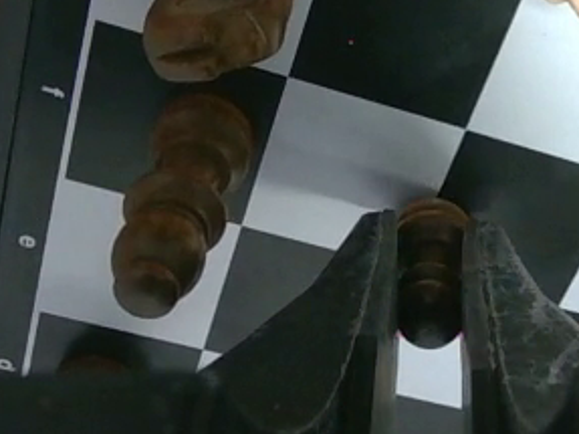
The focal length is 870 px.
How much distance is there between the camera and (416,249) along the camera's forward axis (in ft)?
0.456

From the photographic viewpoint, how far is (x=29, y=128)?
156 millimetres

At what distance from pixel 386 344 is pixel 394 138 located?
0.057 metres

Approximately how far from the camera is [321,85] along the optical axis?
146mm

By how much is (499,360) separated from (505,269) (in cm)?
3.1

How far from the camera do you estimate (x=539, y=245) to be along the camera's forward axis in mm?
160

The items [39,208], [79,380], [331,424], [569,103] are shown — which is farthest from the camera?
[39,208]

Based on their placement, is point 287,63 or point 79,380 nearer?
point 79,380

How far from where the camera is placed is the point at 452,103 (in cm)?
14.6

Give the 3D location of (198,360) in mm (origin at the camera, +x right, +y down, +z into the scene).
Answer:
(-17, 28, 184)

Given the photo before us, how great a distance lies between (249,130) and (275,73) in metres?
0.011

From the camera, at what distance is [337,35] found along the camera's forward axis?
14.0 centimetres

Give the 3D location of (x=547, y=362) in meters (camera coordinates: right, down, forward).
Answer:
(0.025, 0.014, 0.082)

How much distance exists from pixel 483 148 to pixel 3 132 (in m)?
0.082

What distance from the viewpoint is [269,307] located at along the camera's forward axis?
17.5 centimetres

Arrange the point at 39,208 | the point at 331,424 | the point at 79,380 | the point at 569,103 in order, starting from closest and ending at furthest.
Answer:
1. the point at 79,380
2. the point at 331,424
3. the point at 569,103
4. the point at 39,208

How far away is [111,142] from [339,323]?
74mm

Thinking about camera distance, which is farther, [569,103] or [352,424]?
[569,103]

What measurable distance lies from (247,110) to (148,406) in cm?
11.7

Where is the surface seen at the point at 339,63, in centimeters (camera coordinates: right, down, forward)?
(0.8, -2.5, 14.3)

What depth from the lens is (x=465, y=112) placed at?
14.6cm

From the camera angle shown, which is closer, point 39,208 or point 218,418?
point 218,418

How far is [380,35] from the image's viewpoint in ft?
0.458
